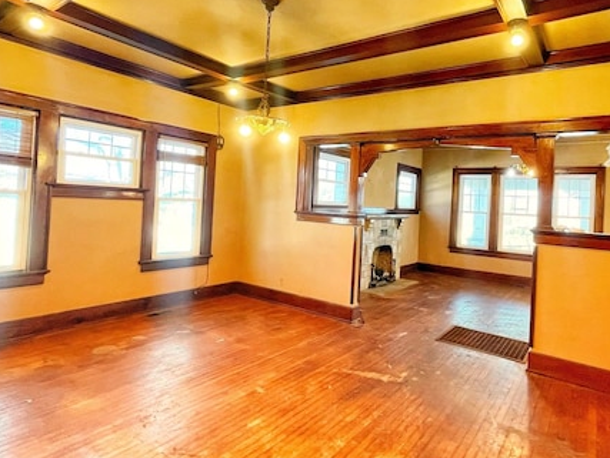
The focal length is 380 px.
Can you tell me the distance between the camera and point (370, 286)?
6.62m

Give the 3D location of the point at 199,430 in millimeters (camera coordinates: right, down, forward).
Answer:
(-614, 1224, 2582)

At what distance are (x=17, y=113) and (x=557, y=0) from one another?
4.74 metres

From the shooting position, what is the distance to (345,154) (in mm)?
6108

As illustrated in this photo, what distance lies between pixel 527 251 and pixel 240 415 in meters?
6.11

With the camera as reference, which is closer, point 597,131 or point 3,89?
point 597,131

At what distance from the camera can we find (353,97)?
452 cm

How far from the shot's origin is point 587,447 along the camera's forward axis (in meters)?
2.21

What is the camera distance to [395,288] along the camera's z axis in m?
6.44

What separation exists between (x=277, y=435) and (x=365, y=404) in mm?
679

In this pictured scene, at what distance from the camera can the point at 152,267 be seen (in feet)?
16.5

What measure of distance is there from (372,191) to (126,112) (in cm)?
401

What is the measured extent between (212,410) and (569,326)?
292cm

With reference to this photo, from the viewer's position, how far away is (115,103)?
450 cm

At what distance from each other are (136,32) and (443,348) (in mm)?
4240

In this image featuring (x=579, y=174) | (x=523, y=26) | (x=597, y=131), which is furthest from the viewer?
(x=579, y=174)

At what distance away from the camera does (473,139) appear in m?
3.58

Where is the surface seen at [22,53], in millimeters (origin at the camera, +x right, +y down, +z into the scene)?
(-2614, -1686, 3878)

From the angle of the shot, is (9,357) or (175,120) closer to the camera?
(9,357)

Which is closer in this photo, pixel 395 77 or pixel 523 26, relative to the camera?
pixel 523 26

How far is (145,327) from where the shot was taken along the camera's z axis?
447cm

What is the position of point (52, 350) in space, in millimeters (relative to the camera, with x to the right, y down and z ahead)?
(-2183, 1045, 3860)

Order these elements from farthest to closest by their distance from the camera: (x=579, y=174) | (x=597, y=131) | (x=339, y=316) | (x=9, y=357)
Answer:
(x=579, y=174)
(x=339, y=316)
(x=9, y=357)
(x=597, y=131)
